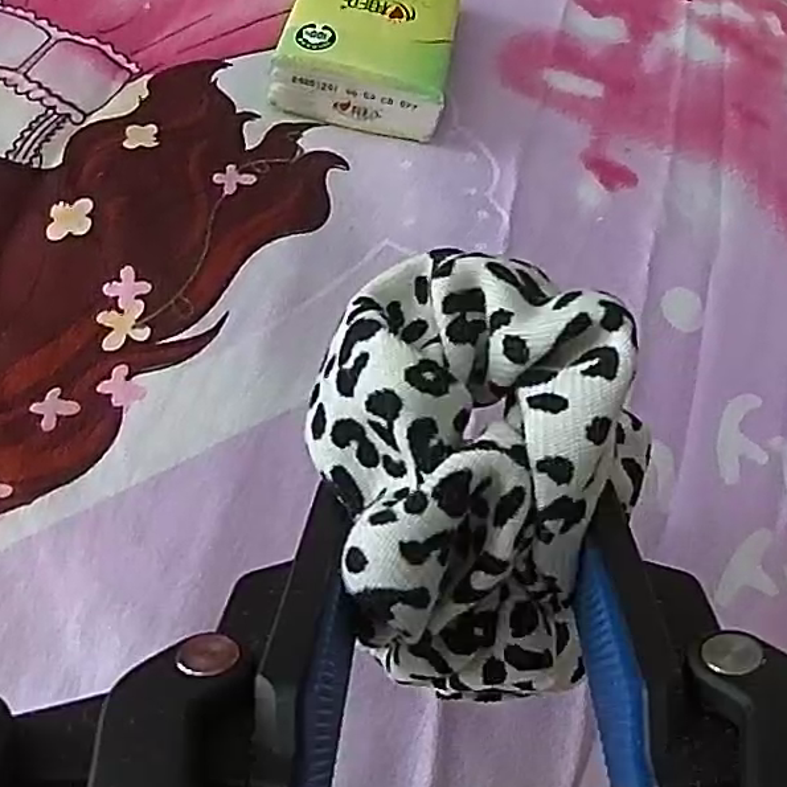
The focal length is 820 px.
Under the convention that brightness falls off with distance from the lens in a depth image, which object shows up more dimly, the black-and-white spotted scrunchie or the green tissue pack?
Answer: the green tissue pack
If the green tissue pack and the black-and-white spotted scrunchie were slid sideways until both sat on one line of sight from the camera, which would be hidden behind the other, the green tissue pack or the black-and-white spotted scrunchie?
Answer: the green tissue pack
